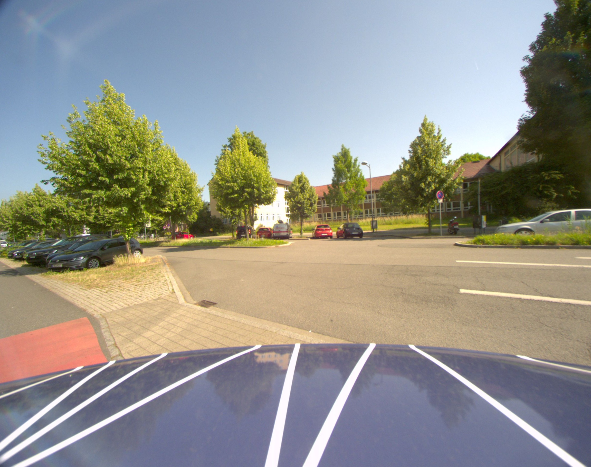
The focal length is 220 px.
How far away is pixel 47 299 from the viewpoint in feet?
21.1

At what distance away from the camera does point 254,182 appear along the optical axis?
52.3 feet

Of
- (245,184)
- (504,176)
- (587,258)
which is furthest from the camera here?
(504,176)

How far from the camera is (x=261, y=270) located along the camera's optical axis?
8603mm

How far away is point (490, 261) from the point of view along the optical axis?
705cm

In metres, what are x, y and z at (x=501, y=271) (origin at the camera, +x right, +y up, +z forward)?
(5.66, -1.03, 6.01)

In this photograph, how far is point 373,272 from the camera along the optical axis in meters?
6.85

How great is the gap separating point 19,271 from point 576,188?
148ft

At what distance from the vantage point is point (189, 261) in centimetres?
1246

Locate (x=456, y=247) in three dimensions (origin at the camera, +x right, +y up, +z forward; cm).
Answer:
(728, -62, 989)

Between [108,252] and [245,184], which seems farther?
[245,184]

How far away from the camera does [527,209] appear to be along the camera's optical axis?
22.0 meters

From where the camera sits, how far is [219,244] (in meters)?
18.7

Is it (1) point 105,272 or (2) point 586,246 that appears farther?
(1) point 105,272

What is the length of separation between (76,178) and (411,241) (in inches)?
691

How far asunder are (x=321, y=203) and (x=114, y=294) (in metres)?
56.4

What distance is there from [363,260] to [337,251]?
9.17 feet

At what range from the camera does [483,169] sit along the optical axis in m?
45.6

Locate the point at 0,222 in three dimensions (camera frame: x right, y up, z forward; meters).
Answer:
(-36.34, 1.34, 27.78)

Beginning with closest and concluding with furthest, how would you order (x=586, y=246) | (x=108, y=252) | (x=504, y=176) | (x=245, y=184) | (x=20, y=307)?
(x=20, y=307) → (x=586, y=246) → (x=108, y=252) → (x=245, y=184) → (x=504, y=176)

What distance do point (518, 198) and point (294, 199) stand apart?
2396 cm

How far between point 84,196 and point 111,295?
231 inches

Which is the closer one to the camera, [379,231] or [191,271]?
[191,271]
